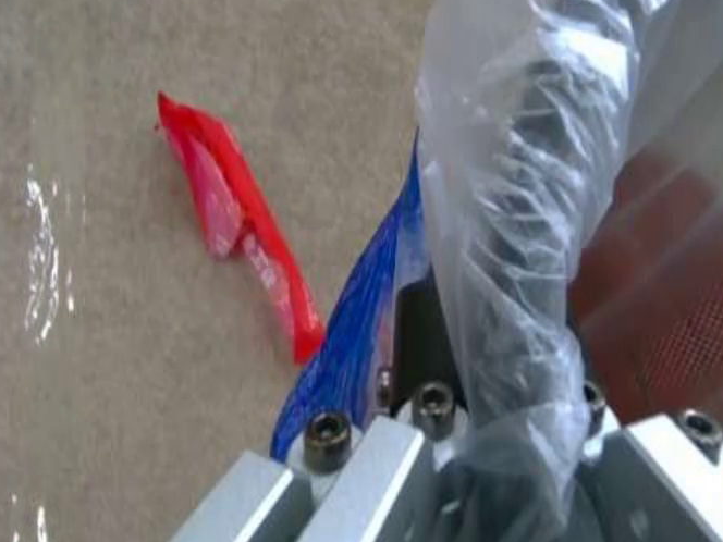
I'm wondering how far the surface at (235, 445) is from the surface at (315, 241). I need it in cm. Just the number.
16.9
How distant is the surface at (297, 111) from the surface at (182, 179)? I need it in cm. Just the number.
14.0
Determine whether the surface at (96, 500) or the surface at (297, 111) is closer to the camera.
surface at (96, 500)
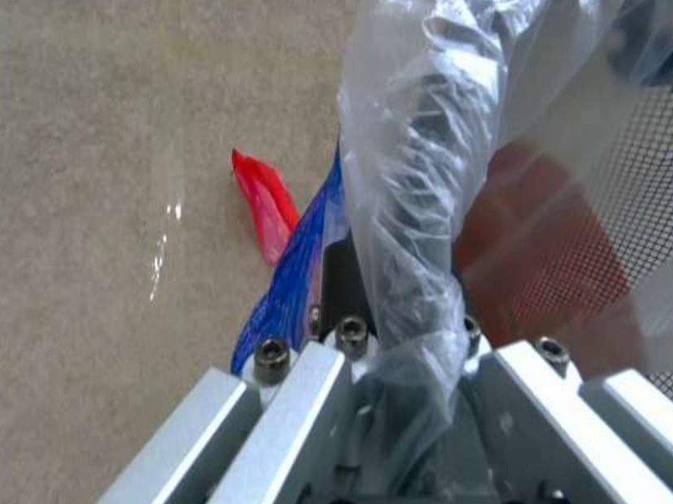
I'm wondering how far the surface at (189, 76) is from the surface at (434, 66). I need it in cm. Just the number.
60.0
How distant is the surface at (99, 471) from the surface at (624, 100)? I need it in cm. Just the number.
45.0
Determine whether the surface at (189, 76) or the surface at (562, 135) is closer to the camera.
surface at (562, 135)
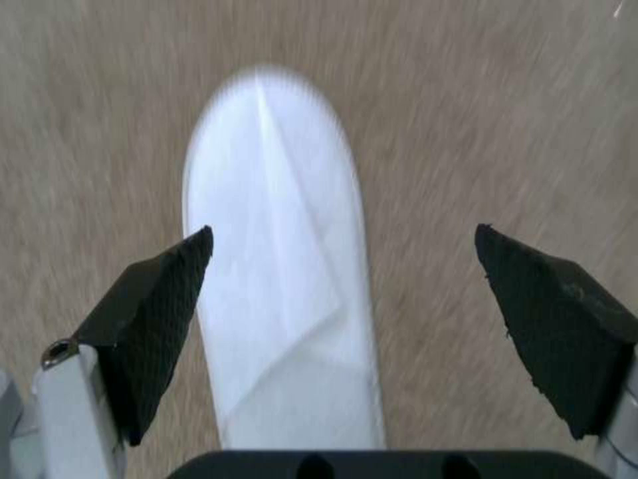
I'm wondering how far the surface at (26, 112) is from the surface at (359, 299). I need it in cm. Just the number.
25.8
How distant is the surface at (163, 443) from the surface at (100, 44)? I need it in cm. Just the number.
22.1
